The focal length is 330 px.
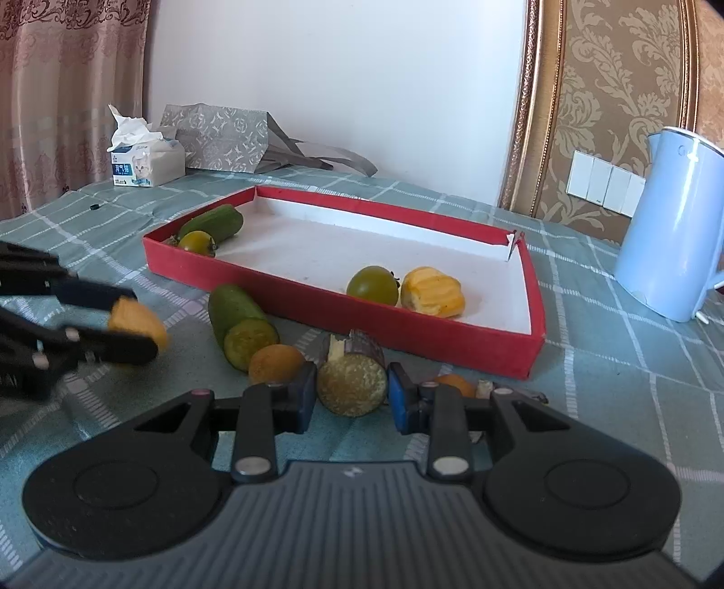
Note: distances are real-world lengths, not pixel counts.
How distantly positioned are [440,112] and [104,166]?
1123 mm

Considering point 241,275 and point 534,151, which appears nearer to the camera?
point 241,275

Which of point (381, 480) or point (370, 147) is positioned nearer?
point (381, 480)

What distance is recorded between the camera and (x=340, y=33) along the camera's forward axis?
0.67 m

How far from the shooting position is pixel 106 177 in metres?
0.94

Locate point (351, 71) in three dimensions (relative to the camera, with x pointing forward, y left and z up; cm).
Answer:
(70.8, -0.1, 52.6)

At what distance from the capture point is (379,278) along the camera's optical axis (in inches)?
8.88

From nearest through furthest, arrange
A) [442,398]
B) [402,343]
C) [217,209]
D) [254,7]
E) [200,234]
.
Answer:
1. [442,398]
2. [402,343]
3. [200,234]
4. [217,209]
5. [254,7]

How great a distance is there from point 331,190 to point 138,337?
1.414ft

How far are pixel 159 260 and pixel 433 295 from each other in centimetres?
22.1

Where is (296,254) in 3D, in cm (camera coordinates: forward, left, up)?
(31.2, 5.1, 3.0)

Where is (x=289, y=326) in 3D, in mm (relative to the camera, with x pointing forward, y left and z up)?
(226, 42, -27)

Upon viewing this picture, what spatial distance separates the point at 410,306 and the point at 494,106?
0.62 metres

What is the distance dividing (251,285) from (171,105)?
2.048 feet

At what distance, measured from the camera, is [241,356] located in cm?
17.7

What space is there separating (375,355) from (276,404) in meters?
0.06

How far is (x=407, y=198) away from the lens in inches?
20.82

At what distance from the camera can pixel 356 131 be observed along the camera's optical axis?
775 millimetres

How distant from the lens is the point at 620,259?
359 mm

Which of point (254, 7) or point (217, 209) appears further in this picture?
point (254, 7)

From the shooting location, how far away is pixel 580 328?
251 millimetres

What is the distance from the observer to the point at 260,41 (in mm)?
749

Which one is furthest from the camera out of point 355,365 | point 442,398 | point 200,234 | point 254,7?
point 254,7
